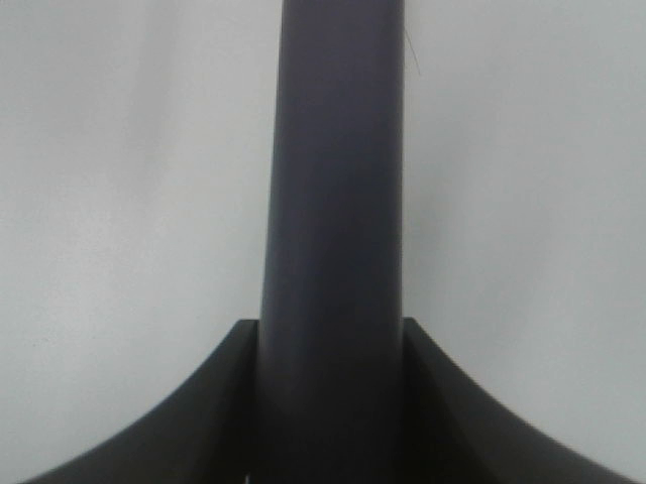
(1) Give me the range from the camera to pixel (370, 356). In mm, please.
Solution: About 96 mm from the camera.
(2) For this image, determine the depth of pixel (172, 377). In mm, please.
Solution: That's 281 mm.
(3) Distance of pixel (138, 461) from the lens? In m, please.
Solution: 0.064 m from the camera.
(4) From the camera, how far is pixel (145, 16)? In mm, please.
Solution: I'd estimate 276 mm.
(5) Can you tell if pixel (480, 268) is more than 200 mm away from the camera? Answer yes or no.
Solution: yes
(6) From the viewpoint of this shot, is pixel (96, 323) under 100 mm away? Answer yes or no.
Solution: no
